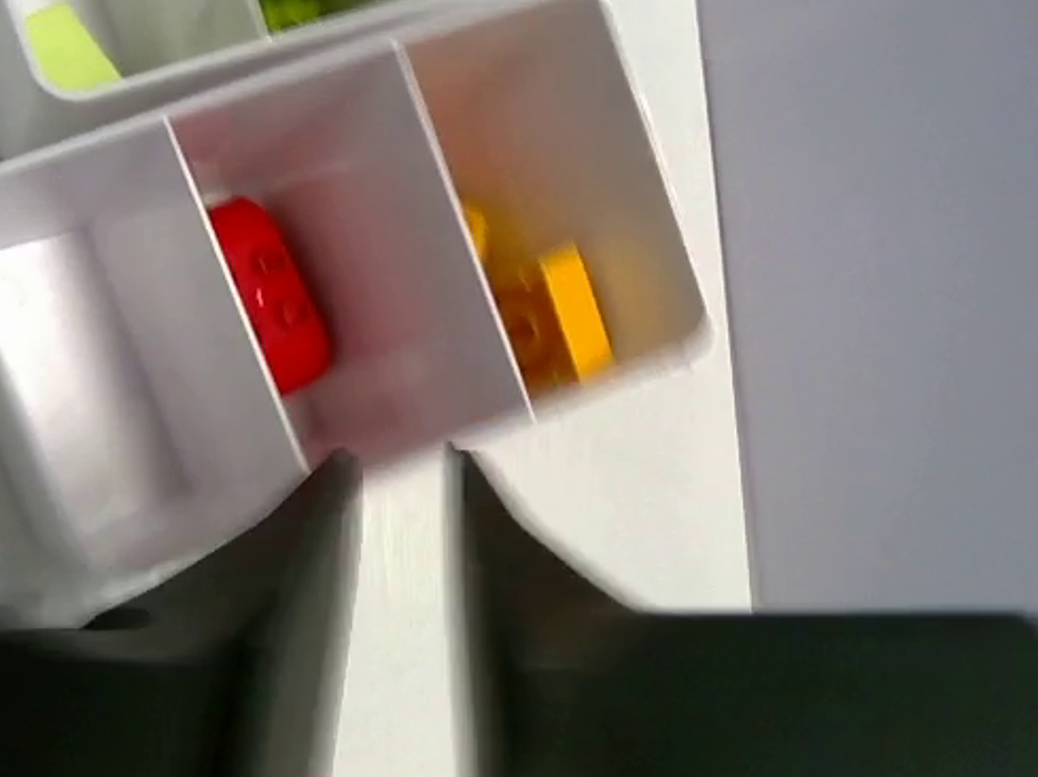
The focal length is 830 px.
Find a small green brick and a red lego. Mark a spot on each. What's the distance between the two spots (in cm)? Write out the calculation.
Small green brick: pixel (68, 56), depth ≈ 22.6 cm
Red lego: pixel (281, 311), depth ≈ 24.5 cm
Gap across the image ≈ 8.8 cm
Depth gap = 24.5 − 22.6 = 1.9 cm
Total distance = √(gap across the image² + depth gap²) = √(8.8² + 1.9²) = 9.0 cm
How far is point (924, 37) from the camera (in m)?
0.346
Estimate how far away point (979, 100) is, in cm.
32.9
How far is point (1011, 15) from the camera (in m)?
0.319
